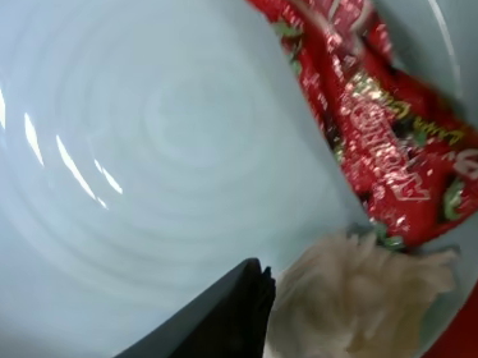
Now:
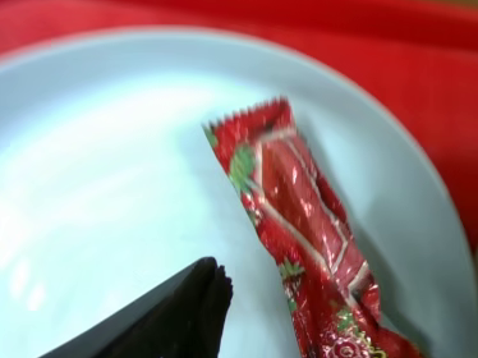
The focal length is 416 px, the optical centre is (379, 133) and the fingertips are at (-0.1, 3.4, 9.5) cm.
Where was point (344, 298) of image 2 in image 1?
[352, 51]
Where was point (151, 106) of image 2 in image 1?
out of view
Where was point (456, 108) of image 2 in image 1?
out of view
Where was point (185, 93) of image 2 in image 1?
out of view
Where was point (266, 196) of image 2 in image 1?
out of view
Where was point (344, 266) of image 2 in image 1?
[344, 6]
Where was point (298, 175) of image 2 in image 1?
out of view
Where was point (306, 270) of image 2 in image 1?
[306, 32]
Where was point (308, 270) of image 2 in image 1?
[309, 32]
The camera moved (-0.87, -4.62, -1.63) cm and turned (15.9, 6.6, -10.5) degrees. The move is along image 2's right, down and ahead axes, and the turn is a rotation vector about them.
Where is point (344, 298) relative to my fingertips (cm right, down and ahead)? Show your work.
In image 1: (352, 51)
Lens distortion: small
Corrected for the turn = (352, 51) rotated by (-15.9, -6.6, 10.5) degrees = (309, 159)
Disparity in y = 159 - 298 = -139 px
Pixels from centre = 159 - 133 = 26 px
Depth = (focal length × move down - pixels from centre × move ahead) / disparity = (416 × (-4.62) - 26 × (-1.63)) / (-139) = (-1921.92 - (-42.38)) / (-139) = -1879.54 / (-139) = 13.5 cm
Right of the camera = (x - centre x) × depth / focal length = (344 - 379) × 13.5 / 416 = -1.1 cm
Down from the camera = (y - centre y) × depth / focal length = (298 - 133) × 13.5 / 416 = 5.4 cm
From the fingertips = (right, down, depth) - fingertips = (-1.1, 5.4, 13.5) - (-0.1, 3.4, 9.5) = (-1.0, 2.0, 4.0) cm
Would the fingertips close on that exact spot? no
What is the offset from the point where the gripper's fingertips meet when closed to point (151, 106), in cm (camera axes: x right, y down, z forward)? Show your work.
In image 1: out of view, so can't triangulate
Depth by eye ≈ 13.2 cm
Right of the camera = (x - centre x) × depth / focal length = (151 - 379) × 13.2 / 416 = -7.2 cm
Down from the camera = (y - centre y) × depth / focal length = (106 - 133) × 13.2 / 416 = -0.9 cm
From the fingertips = (right, down, depth) - fingertips = (-7.2, -0.9, 13.2) - (-0.1, 3.4, 9.5) = (-7.1, -4.3, 3.7) cm
Would the fingertips close on that exact spot? no
